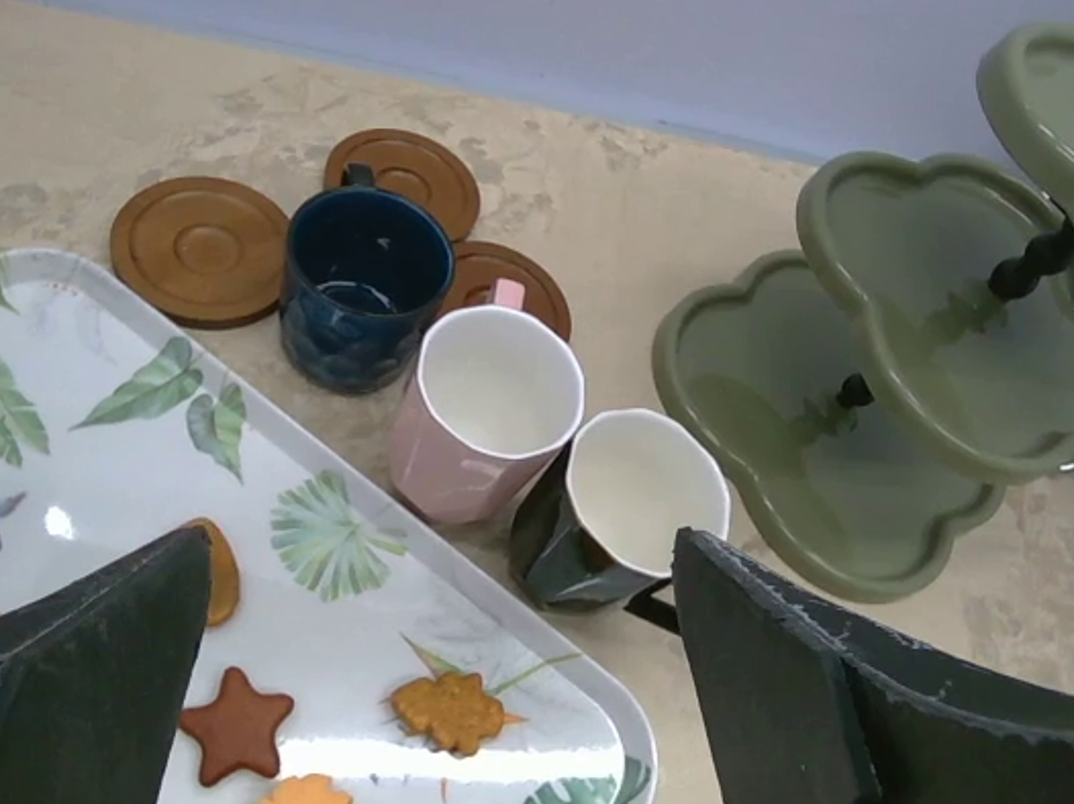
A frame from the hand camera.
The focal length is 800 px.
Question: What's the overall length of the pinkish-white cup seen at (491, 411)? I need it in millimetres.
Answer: 110 mm

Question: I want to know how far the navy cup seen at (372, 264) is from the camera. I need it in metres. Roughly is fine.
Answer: 0.46 m

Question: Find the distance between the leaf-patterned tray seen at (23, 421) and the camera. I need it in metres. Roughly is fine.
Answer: 0.40 m

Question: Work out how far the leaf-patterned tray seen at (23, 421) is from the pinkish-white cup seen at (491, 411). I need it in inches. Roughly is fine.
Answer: 9 in

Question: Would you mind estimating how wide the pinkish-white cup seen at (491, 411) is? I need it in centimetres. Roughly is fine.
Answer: 8 cm

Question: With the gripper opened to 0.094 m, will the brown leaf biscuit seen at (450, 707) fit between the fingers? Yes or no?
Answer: yes

